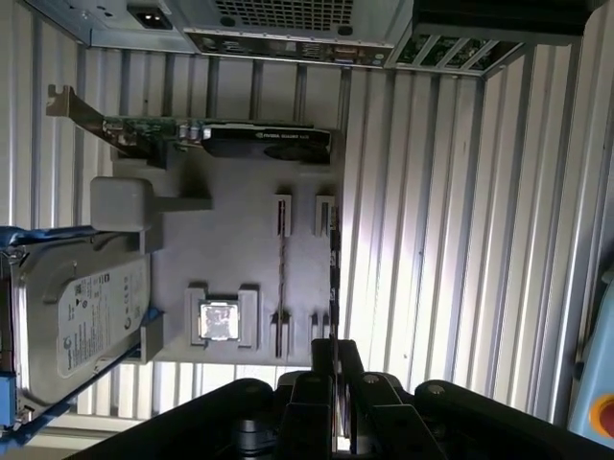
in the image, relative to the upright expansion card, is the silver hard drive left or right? left
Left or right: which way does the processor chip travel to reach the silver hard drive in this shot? left
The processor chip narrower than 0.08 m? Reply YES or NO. YES
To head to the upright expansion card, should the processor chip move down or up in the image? up
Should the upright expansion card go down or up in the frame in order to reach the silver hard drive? down
